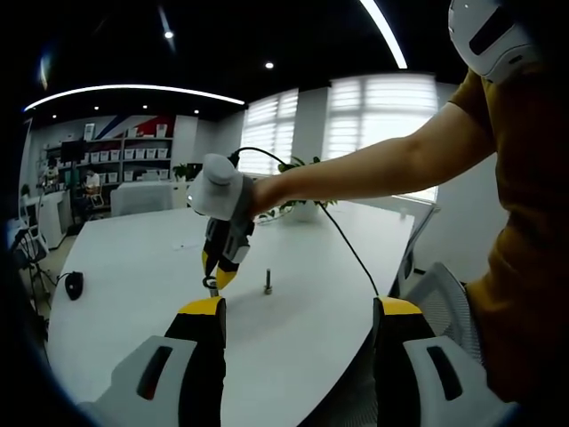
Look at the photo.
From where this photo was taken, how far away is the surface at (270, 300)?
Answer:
Around 37.9 cm.
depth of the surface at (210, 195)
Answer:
Around 20.4 cm.
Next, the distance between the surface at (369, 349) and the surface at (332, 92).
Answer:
Around 314.1 cm.
